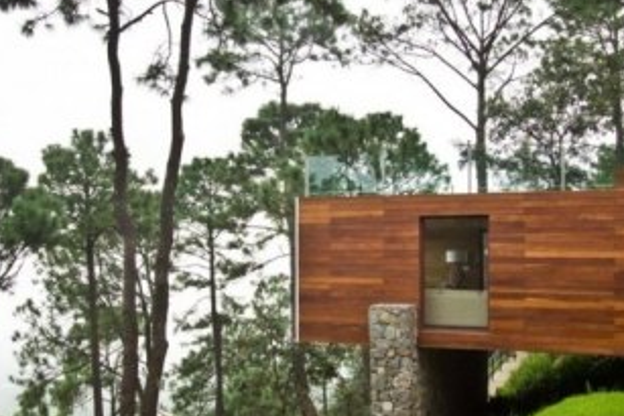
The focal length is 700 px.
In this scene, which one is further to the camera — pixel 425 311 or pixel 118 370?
pixel 118 370

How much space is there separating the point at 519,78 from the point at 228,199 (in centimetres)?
828

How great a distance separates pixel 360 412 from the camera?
91.6 feet

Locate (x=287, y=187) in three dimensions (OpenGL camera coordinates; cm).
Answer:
(-58, 48, -1728)

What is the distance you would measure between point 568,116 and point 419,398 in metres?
10.3

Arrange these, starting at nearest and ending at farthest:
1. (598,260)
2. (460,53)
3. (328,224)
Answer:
(598,260)
(328,224)
(460,53)

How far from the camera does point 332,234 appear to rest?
1155 centimetres

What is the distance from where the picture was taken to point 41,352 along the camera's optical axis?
2026 centimetres

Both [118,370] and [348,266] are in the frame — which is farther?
[118,370]

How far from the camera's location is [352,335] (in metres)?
11.2

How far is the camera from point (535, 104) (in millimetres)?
17932

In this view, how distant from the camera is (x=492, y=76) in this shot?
56.3ft

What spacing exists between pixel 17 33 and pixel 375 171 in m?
5.69

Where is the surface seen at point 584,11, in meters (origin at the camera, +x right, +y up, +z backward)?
(5.82, 4.19, -14.92)

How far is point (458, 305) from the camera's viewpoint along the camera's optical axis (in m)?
10.9

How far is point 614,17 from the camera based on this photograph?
672 inches

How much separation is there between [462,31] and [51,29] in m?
10.1

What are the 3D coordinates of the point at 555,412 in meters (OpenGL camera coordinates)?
(2.73, -2.30, -7.64)

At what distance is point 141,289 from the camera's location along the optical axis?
69.7 feet

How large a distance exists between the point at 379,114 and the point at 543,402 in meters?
6.94

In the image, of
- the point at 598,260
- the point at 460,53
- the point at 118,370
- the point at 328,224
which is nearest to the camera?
the point at 598,260

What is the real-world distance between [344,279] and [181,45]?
441cm

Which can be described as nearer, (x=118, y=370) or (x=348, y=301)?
(x=348, y=301)
